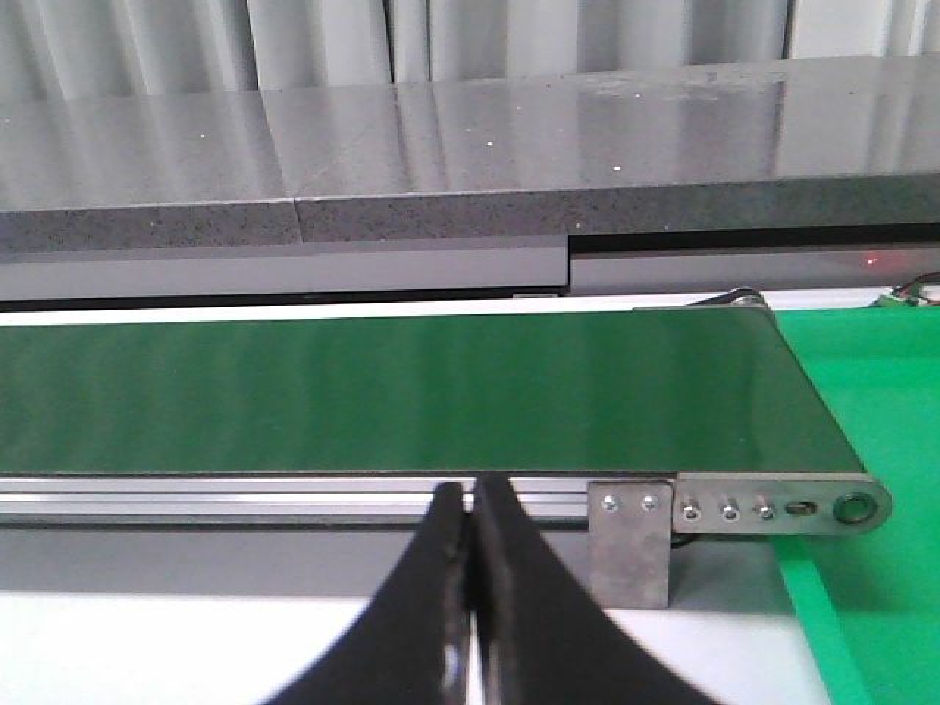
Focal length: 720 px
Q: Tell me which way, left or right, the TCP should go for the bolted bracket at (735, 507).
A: Right.
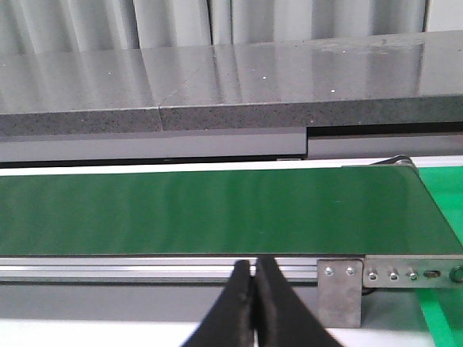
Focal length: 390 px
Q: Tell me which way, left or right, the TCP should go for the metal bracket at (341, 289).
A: Right.
